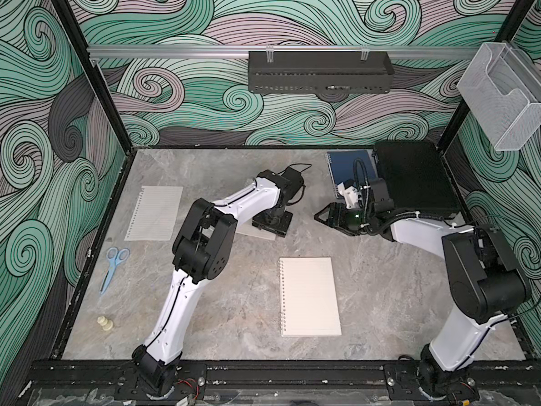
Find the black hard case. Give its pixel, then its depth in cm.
(444, 196), 56.8 cm
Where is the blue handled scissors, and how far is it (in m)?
(116, 256), 0.944 m
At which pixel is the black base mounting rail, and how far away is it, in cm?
(78, 374), 76.2 cm
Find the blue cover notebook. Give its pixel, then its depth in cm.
(349, 165), 117.9 cm
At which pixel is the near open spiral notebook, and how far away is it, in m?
(308, 307), 0.851 m
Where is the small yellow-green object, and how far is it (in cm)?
(106, 324), 80.6 cm
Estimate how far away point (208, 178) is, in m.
1.162
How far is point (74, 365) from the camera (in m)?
0.782
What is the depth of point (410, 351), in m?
0.794
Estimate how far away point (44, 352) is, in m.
0.819
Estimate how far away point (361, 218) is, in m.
0.825
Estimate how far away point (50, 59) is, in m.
0.849
